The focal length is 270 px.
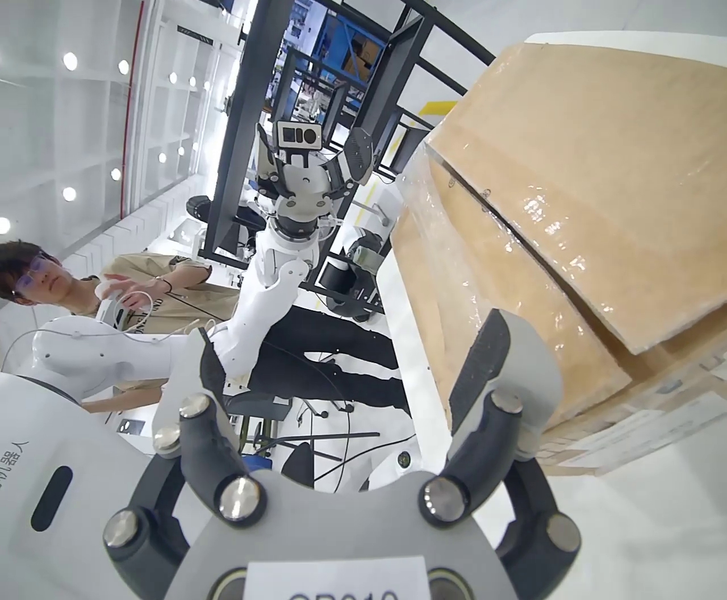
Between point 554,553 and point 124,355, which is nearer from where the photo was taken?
point 554,553

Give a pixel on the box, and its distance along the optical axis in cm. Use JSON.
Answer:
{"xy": [567, 170], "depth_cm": 15.6}

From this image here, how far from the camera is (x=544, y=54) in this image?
200 mm

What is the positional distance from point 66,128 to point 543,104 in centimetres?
520.6

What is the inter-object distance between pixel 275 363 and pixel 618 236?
36.37 inches

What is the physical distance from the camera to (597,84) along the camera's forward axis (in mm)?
153

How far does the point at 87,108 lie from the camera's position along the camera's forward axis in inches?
127.66

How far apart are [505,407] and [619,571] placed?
0.290 m

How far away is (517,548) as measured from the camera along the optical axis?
60 millimetres

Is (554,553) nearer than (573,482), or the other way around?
(554,553)

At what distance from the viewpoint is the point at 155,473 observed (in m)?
0.070

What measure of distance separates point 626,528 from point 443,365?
205mm

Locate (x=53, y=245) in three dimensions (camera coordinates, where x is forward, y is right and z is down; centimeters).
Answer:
(348.7, -415.1, -81.8)

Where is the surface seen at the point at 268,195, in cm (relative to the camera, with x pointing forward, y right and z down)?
(33.2, -10.8, -13.1)

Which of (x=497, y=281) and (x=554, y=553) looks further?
(x=497, y=281)

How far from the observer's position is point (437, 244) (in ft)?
0.851

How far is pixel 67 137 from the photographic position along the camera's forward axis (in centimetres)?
314.6

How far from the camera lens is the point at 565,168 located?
0.518ft
